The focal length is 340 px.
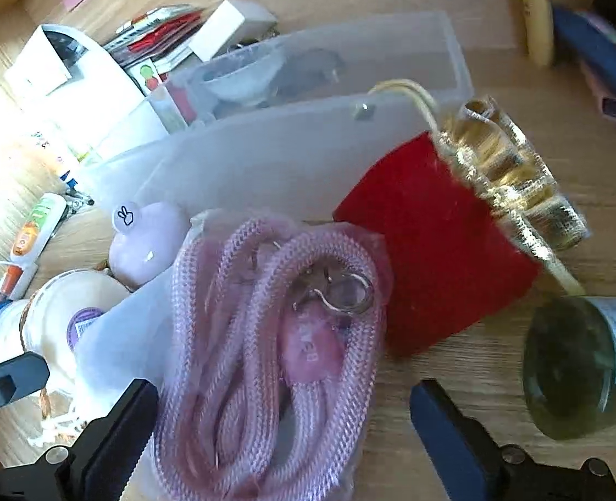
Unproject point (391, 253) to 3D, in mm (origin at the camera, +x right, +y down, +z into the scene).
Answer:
(31, 1, 126)

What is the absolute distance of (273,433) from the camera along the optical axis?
0.10 meters

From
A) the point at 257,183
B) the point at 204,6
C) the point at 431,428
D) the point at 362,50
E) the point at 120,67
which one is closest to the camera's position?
the point at 431,428

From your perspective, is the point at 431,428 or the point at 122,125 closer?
the point at 431,428

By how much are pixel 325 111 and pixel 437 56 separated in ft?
0.53

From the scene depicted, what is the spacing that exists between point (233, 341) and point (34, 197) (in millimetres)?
476

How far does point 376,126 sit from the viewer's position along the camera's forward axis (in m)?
0.13

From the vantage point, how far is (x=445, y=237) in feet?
0.36

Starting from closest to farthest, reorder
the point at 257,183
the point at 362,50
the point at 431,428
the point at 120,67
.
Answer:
the point at 431,428
the point at 257,183
the point at 362,50
the point at 120,67

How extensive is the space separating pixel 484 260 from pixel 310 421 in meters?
0.08

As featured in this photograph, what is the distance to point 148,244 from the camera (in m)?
0.18

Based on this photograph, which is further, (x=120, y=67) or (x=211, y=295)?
(x=120, y=67)

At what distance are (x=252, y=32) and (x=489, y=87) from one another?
241 mm

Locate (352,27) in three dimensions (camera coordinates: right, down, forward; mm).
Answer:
(37, -175, 222)

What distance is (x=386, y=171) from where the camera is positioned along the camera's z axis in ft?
0.42

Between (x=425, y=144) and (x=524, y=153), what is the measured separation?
0.04 meters

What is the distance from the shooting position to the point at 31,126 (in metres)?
0.34

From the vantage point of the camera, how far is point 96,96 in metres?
0.30

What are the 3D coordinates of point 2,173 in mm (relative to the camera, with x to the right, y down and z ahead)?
(-419, -128, 322)

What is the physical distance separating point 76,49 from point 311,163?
0.993 ft

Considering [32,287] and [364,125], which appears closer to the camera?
[364,125]

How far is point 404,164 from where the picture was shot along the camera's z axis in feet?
0.39

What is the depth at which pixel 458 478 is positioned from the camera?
0.07m
